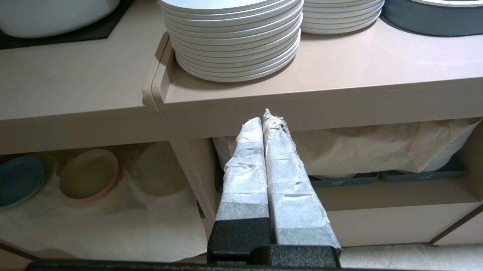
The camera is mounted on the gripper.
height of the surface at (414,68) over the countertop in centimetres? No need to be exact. 0
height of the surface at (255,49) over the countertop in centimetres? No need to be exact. 6
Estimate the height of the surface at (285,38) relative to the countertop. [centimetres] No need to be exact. 6
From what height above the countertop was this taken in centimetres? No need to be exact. 25
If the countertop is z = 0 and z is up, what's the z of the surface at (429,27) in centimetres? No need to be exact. 2
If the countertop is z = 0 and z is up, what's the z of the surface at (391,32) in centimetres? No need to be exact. 0
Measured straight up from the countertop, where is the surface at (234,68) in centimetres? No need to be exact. 3
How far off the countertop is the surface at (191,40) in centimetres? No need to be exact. 8
